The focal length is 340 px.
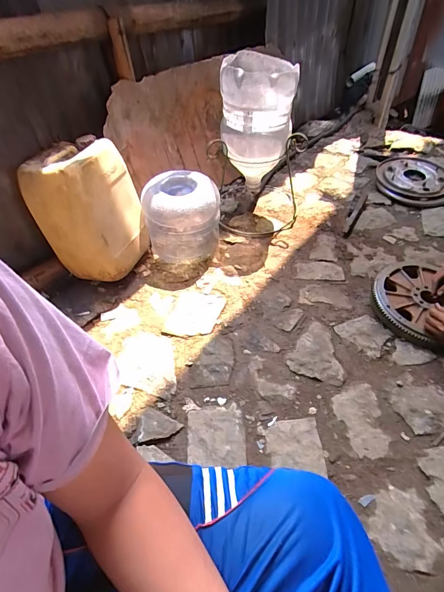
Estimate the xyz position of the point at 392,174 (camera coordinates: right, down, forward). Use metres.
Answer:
(0.708, -0.505, 1.431)

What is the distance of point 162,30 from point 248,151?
0.472 metres

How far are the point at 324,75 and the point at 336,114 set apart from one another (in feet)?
0.873

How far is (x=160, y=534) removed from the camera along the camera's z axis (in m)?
0.361

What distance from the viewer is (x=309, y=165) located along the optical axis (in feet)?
5.343

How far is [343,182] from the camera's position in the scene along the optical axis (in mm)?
1501

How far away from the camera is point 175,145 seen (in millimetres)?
1330

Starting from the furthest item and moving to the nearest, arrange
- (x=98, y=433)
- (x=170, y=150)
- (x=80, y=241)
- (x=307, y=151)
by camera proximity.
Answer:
(x=307, y=151) > (x=170, y=150) > (x=80, y=241) > (x=98, y=433)

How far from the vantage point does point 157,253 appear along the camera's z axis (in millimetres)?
1278

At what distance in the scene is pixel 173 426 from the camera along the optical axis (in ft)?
2.824

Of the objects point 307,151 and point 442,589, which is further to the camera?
point 307,151

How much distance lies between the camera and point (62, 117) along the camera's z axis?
1012 mm

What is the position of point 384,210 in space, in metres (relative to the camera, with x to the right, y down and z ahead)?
(0.645, -0.339, 1.369)

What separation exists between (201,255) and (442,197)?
0.984m

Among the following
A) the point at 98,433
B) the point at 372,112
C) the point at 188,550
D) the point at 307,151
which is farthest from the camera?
the point at 372,112

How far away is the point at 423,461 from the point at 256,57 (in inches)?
47.90

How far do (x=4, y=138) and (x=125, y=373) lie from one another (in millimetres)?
737

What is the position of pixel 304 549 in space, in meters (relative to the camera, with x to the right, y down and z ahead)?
(0.099, 0.304, 0.413)

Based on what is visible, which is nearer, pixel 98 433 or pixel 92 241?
pixel 98 433

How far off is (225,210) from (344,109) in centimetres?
113.6

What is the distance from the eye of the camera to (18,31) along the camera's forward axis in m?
0.755

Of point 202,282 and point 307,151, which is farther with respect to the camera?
point 307,151

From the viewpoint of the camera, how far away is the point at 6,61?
2.646ft
